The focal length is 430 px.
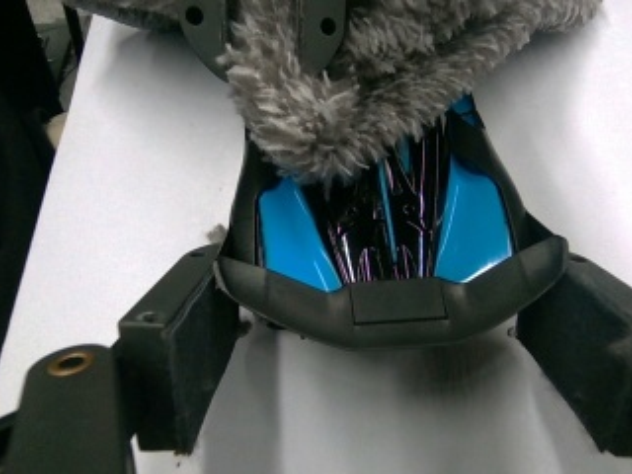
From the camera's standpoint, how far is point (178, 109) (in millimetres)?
149

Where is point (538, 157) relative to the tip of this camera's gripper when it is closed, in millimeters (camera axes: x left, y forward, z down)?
(-57, 22, -32)

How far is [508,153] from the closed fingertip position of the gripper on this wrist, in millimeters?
63

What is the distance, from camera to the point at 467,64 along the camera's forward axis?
9.3cm

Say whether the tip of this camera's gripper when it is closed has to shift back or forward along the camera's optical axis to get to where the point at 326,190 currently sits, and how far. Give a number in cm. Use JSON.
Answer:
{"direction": "back", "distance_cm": 3.0}

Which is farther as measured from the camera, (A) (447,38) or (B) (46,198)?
(B) (46,198)

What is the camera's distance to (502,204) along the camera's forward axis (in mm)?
79

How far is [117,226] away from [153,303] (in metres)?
0.07

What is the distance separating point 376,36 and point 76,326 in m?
0.10

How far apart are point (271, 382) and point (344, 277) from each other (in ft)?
0.14

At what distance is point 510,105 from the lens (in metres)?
0.15

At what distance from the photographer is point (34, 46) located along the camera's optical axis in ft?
1.28

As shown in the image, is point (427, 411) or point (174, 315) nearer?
point (174, 315)

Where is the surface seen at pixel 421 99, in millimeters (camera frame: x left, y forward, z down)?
(-22, 89, -29)

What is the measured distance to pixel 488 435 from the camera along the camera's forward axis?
0.311ft

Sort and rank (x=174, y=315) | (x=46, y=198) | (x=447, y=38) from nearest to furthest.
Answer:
(x=174, y=315) < (x=447, y=38) < (x=46, y=198)

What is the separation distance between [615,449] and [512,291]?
2.8cm

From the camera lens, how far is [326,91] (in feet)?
0.27

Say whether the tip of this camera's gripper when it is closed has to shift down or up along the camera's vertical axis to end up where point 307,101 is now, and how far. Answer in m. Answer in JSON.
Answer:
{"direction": "up", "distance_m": 0.032}

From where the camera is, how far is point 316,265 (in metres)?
0.07

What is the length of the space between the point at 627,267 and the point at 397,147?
0.265 ft

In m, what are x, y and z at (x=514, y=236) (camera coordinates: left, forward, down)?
(-0.036, 0.075, 0.000)

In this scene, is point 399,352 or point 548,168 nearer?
point 399,352

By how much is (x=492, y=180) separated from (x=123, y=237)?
9.9 centimetres

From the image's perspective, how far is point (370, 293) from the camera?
67mm

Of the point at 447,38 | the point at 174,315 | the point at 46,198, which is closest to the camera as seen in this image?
the point at 174,315

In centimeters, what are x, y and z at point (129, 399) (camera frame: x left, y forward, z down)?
(2.7, 6.3, 2.3)
